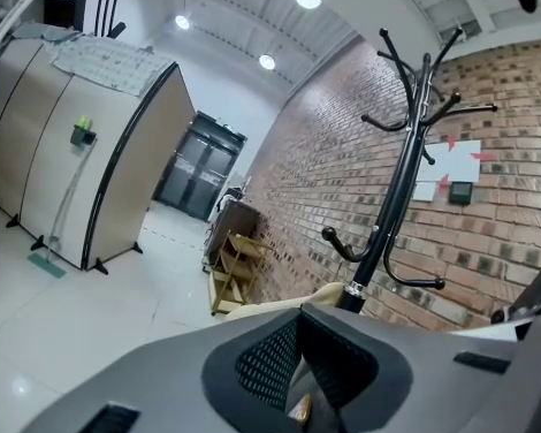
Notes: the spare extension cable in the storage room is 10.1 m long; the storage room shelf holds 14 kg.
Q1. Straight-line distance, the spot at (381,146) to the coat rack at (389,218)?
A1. 33.4 inches

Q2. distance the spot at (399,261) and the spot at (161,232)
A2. 125.8 inches

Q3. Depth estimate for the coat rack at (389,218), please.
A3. 10.8 inches

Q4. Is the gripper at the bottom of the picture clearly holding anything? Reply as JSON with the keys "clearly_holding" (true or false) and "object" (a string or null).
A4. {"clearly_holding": false, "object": null}

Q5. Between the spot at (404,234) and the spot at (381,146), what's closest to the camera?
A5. the spot at (404,234)

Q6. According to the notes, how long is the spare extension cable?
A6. 10.1 m

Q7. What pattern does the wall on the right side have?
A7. Brick pattern

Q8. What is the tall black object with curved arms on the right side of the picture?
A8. A coat rack

